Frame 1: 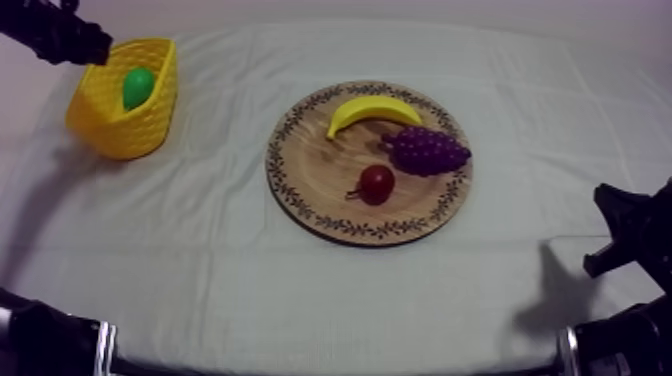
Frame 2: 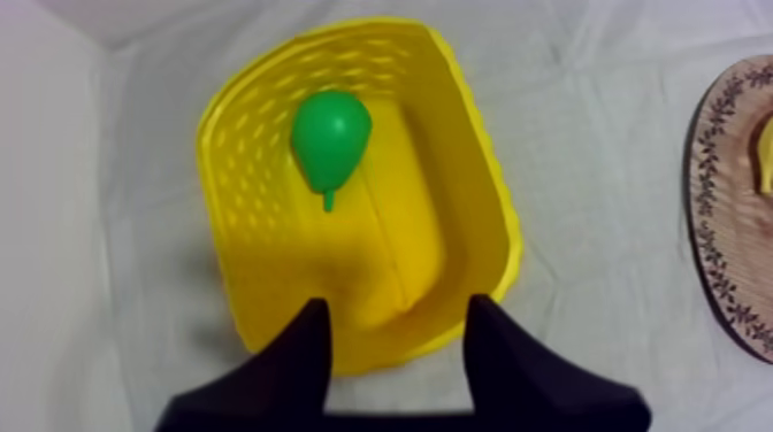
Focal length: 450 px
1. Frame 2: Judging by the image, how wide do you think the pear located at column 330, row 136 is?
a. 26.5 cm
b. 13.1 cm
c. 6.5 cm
c
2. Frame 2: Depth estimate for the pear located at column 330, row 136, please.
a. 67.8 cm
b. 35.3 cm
b
